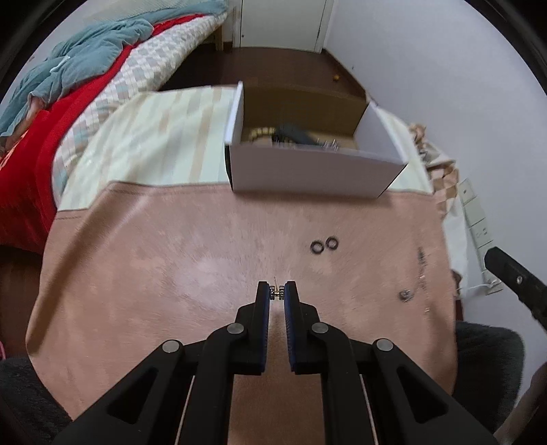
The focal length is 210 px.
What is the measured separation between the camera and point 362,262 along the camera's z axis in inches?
8.11

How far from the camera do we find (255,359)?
0.220 feet

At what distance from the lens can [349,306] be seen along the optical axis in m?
0.19

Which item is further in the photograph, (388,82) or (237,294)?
(388,82)

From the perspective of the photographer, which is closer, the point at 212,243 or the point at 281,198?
the point at 212,243

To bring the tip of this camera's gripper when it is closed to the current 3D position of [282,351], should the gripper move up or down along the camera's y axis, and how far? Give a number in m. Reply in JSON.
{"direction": "down", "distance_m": 0.069}

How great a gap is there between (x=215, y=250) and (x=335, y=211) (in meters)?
0.14

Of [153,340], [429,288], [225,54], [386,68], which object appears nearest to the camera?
[153,340]

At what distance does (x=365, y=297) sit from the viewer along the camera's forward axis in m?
0.19

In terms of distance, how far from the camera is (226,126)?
263mm

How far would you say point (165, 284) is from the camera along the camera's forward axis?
17.5 centimetres

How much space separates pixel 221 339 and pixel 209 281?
0.12 metres

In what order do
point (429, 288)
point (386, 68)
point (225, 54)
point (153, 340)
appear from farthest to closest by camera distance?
1. point (225, 54)
2. point (386, 68)
3. point (429, 288)
4. point (153, 340)

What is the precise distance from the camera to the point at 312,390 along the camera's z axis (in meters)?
0.15

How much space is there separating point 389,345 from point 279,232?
158mm

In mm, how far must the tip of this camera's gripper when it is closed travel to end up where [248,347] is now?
60

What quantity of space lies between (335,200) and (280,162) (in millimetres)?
87

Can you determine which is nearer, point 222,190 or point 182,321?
point 182,321

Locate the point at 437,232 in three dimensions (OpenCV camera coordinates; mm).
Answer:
(234, 0, 237)

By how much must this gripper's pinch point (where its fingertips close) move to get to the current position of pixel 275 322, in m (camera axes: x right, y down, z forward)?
(0.001, 0.045, 0.043)

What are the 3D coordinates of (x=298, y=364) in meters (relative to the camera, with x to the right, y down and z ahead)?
(0.009, 0.048, 0.065)

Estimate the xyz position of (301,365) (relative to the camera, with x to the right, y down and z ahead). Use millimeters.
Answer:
(9, 48, 65)

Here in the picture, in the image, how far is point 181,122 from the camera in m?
0.25

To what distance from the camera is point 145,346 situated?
14.7 centimetres

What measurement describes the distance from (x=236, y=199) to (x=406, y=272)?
0.693 feet

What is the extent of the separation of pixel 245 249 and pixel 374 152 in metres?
0.20

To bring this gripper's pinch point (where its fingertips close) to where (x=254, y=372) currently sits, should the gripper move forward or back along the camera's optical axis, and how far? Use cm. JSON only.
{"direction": "back", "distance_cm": 6.4}
